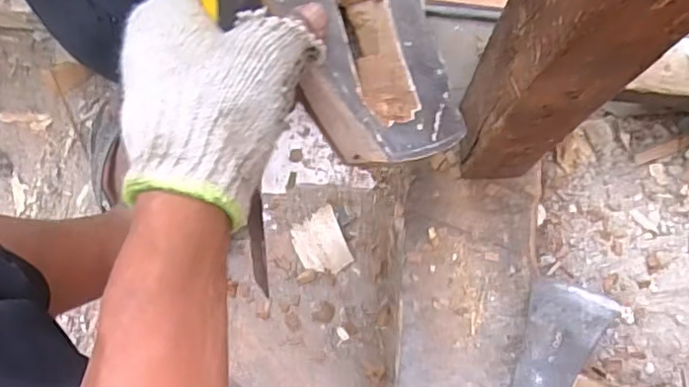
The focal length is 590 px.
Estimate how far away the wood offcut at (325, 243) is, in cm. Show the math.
Opposite edges: (312, 213), (337, 273)
Physical size ≈ 6.3 cm
Size in the image = √((337 - 312)² + (273 - 213)²) = 65 px
Distance from the camera = focal length · physical size / size in the image = 590 · 6.3 / 65 = 57.2 cm
